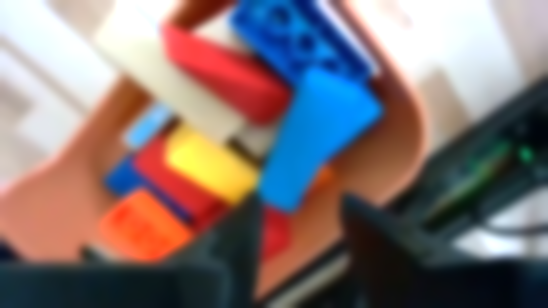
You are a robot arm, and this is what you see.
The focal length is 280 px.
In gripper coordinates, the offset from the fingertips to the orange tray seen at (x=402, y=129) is 2.2 in to the right, 0.7 in up and 1.9 in forward.
